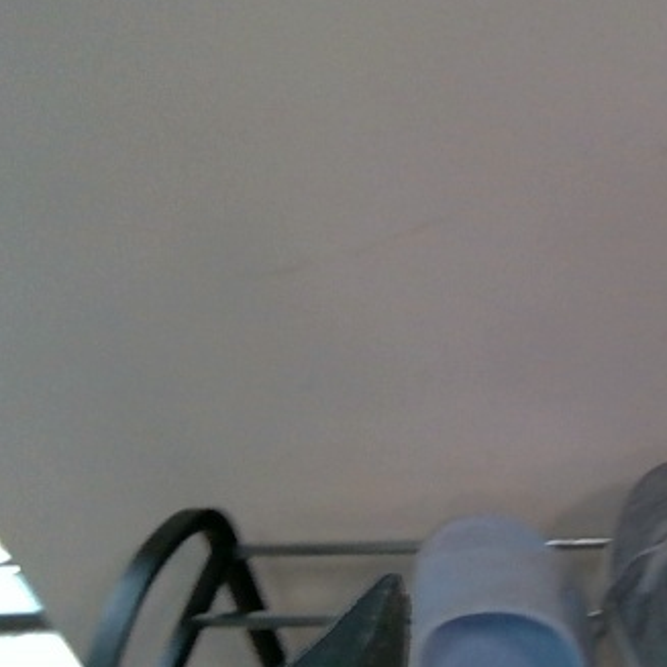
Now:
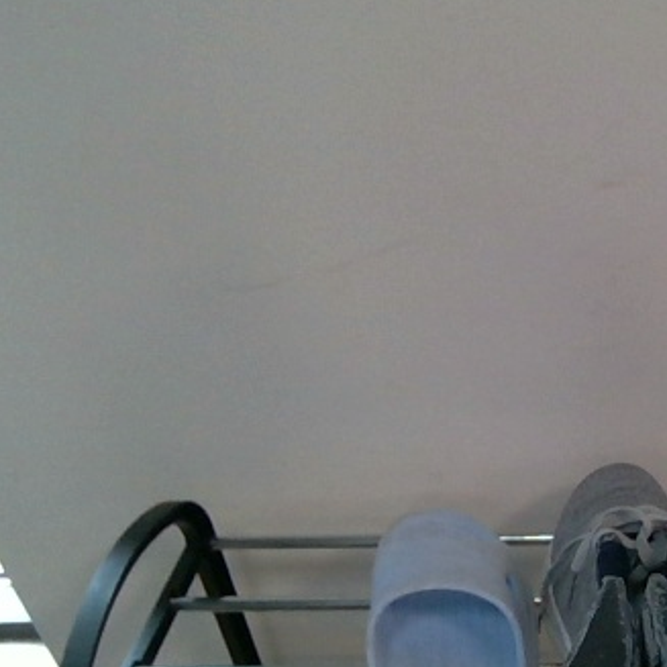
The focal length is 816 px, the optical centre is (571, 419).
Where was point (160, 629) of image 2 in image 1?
[183, 650]
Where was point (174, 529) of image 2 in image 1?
[196, 539]
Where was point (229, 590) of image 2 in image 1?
[256, 603]
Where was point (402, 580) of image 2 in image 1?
[450, 600]
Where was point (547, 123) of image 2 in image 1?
[604, 77]
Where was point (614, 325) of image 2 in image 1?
out of view
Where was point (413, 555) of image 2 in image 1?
[458, 571]
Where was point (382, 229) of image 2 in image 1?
[414, 205]
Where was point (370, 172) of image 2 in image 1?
[399, 140]
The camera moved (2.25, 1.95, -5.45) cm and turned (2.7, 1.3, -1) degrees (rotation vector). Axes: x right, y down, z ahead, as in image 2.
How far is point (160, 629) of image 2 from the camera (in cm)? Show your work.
Same point in image 1: (183, 650)
Lens distortion: small
Without the rotation = (183, 650) rotated by (-2.7, -1.3, 1) degrees = (150, 688)
Shift in y = 688 - 629 = 59 px
Pixels from centre = 688 - 419 = 269 px
Depth = (focal length * move down - pixels from centre * move ahead) / shift = (816 * 1.95 - 269 * (-5.45)) / 59 = (1591.2 - (-1466.05)) / 59 = 3057.25 / 59 = 51.8 cm
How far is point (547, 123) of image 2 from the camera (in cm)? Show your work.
Same point in image 1: (604, 77)
Lens distortion: small
Without the rotation = (604, 77) rotated by (-2.7, -1.3, 1) degrees = (591, 122)
Shift in x = 591 - 547 = 44 px
Pixels from centre = 591 - 571 = 20 px
Depth = (focal length * move right - pixels from centre * move ahead) / shift = (816 * 2.25 - 20 * (-5.45)) / 44 = (1836 - (-109)) / 44 = 1945 / 44 = 44.2 cm
